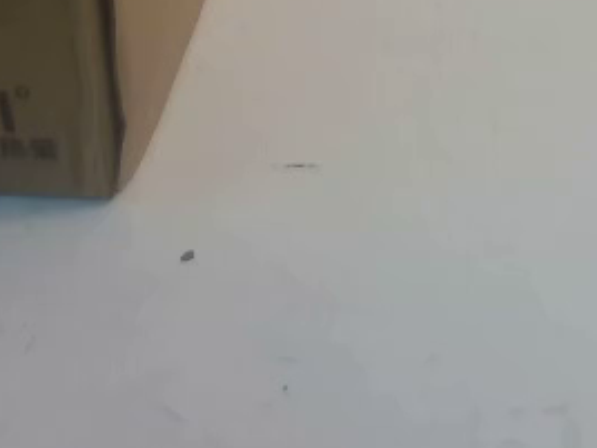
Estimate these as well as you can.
Query: Looking at this photo, what's the depth of the point at (119, 36)?
(A) 163 millimeters (B) 326 millimeters (C) 41 millimeters (D) 81 millimeters
Result: B
Query: Depth of the point at (277, 261) minus depth of the point at (571, 420)?
(A) 31 millimeters (B) 46 millimeters
Result: B
Query: How far are the point at (119, 36) and the point at (326, 333) from each other?
(A) 307 millimeters (B) 132 millimeters (C) 87 millimeters (D) 201 millimeters
Result: C
Query: Under 200 millimeters from the camera, the point at (157, 266)?
(A) No (B) Yes
Result: A
Query: From where this photo was taken, how far away is the point at (326, 333)?
(A) 1262 millimeters (B) 636 millimeters (C) 161 millimeters (D) 320 millimeters
Result: D
Query: The point at (377, 230) — depth?
(A) 740 millimeters (B) 3295 millimeters (C) 351 millimeters (D) 1561 millimeters
Result: C
